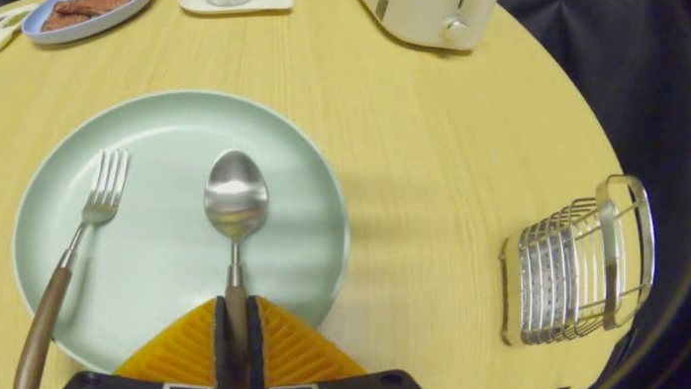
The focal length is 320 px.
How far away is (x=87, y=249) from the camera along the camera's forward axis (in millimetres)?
146

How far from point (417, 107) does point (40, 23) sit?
502 millimetres

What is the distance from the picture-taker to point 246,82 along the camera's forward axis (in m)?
0.25

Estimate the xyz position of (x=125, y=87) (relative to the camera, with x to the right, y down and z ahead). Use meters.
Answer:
(-0.192, -0.110, 0.220)

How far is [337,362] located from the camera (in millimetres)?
95

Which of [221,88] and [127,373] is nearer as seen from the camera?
[127,373]

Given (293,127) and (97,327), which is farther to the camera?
(293,127)

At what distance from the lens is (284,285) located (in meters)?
0.17

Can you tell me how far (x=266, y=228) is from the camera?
0.606 feet

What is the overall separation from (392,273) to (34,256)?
0.23 meters

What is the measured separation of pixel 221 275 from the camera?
16.5 centimetres

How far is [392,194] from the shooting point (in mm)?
225

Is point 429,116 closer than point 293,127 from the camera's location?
No

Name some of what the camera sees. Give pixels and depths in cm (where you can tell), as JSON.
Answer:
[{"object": "wire cutlery holder", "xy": [579, 265]}, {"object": "pale green plate", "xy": [292, 146], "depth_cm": 20.2}]

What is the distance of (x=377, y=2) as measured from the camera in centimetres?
31.3

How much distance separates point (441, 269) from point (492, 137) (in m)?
0.17

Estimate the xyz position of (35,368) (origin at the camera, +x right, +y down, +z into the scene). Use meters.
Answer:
(-0.127, 0.104, 0.070)

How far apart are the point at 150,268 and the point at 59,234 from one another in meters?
0.07
